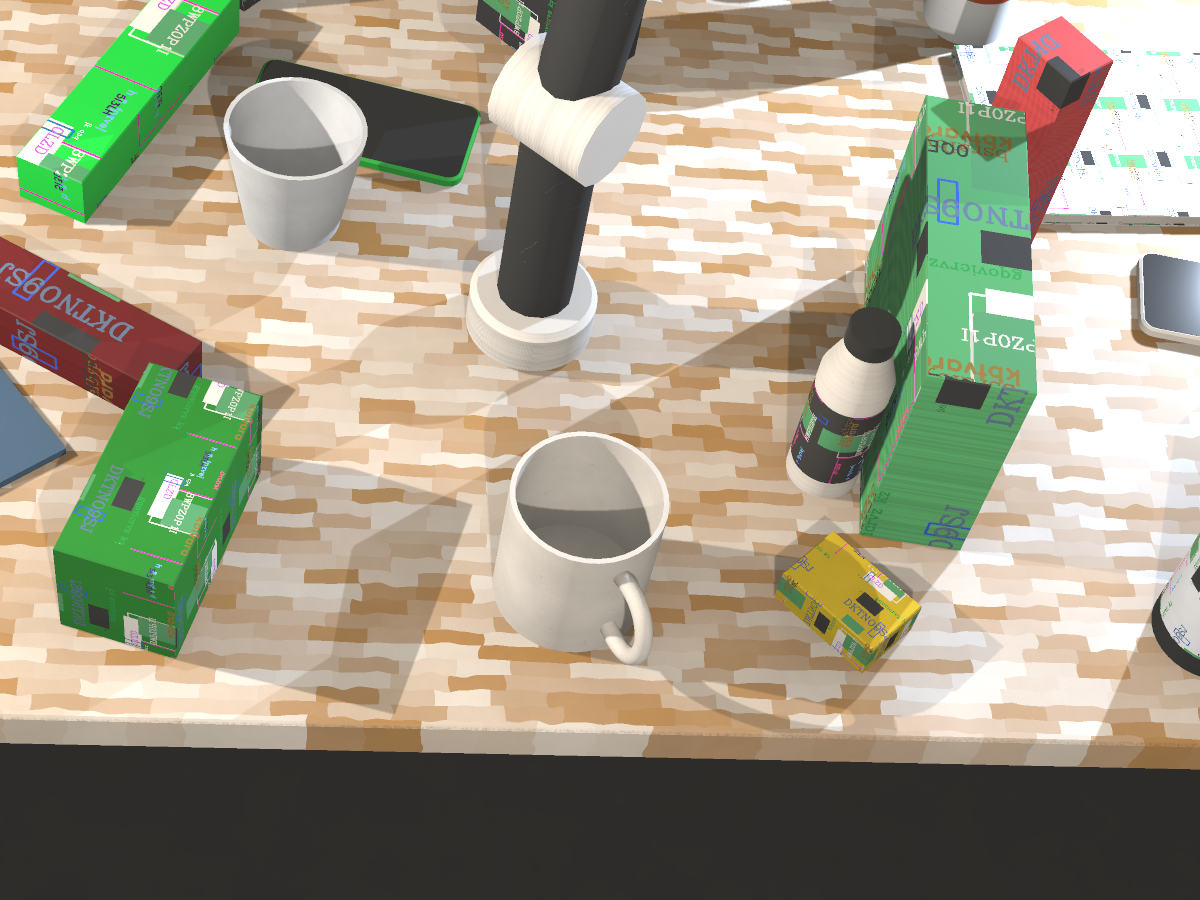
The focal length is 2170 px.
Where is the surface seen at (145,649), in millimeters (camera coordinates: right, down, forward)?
(-245, 108, 1173)

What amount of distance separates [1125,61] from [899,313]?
1.326 ft

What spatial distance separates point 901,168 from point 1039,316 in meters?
0.151

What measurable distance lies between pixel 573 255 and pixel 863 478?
0.719ft

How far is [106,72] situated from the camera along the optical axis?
1372 mm

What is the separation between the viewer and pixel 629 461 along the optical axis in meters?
1.195

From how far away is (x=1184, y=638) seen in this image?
4.096 feet

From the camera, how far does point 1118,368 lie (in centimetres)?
139.6

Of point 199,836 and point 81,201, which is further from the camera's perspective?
point 199,836

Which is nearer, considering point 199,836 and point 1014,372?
point 1014,372

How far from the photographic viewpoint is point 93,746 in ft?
7.051

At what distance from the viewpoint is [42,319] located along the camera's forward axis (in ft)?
4.101

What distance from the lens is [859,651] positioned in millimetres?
1219

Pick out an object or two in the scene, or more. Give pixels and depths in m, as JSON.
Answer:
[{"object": "mug", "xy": [583, 519], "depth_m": 1.252}, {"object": "box", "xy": [847, 601], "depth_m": 1.226}]

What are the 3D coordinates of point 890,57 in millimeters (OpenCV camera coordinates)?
(206, -278, 1541)

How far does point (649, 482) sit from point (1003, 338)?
20.9 centimetres

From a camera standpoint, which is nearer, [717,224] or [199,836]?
[717,224]

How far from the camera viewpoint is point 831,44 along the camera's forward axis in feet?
5.053
